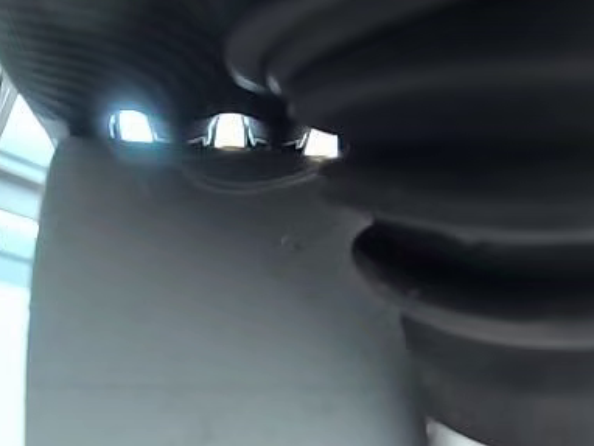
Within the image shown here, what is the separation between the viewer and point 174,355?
7.3 cm

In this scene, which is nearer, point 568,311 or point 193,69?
point 568,311

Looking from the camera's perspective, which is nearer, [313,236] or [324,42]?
[324,42]

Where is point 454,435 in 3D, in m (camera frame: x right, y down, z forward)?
(0.022, 0.030, 0.065)

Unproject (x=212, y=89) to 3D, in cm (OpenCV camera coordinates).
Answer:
(-1.5, -2.3, 8.6)

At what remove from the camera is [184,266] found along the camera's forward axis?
7.9cm

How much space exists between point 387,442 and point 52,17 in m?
0.082

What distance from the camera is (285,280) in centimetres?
7.9

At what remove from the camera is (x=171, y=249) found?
0.081 metres

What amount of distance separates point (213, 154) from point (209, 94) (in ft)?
0.036

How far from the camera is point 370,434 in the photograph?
0.238 ft

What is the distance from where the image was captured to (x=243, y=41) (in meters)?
0.067

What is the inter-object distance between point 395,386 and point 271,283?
26 millimetres

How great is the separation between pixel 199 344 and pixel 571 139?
0.185 ft

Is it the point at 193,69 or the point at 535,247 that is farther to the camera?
the point at 193,69

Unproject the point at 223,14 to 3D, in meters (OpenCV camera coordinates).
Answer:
(-0.010, -0.027, 0.067)

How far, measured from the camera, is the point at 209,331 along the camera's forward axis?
7.5 cm

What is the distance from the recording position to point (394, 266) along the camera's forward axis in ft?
0.210

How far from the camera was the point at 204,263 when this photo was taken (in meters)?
0.080

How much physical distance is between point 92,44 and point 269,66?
30mm

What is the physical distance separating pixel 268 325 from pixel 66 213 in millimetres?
41
